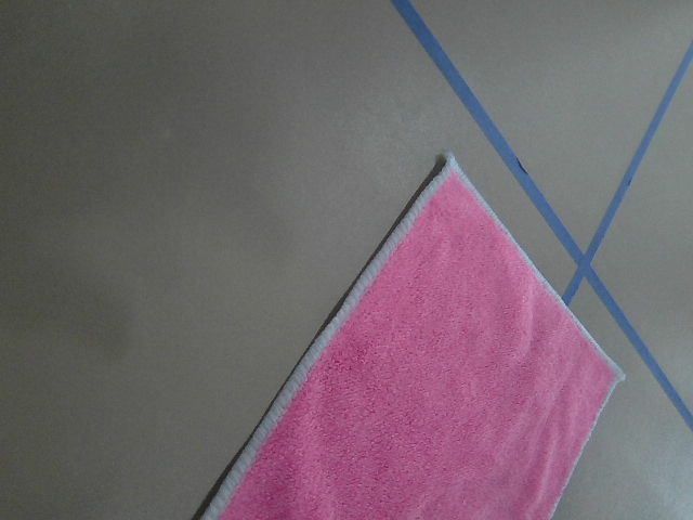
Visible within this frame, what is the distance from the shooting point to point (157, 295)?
212mm

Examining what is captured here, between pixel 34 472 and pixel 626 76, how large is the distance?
436 mm

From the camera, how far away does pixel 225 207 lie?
8.79 inches

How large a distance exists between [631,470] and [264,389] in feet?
1.143

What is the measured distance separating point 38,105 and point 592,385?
0.381 m

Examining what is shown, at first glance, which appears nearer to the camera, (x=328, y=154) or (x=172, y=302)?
(x=172, y=302)

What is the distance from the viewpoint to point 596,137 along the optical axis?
360 millimetres

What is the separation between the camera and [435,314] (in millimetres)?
290

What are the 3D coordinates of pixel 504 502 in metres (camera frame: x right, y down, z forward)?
(0.103, 0.157, 0.329)

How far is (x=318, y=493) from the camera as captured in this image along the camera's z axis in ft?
0.842

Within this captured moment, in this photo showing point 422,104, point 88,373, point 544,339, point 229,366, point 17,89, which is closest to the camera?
point 17,89

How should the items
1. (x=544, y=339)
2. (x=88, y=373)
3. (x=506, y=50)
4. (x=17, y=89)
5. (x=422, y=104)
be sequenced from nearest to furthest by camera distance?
(x=17, y=89) → (x=88, y=373) → (x=422, y=104) → (x=506, y=50) → (x=544, y=339)

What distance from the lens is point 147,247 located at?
208 mm

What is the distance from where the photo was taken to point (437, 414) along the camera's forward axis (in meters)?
0.295

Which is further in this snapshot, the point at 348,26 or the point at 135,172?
the point at 348,26

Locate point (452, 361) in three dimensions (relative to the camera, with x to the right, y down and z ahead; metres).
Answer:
(0.063, 0.059, 0.298)

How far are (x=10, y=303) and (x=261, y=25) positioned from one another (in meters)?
0.154

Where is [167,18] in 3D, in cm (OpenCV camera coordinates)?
(-7.3, -9.9, 20.4)

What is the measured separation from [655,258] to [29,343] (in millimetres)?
438

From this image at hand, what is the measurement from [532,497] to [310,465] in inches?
7.09

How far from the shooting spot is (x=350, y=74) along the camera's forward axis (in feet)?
0.823

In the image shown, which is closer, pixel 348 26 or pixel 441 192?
pixel 348 26

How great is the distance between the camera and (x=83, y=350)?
7.83 inches
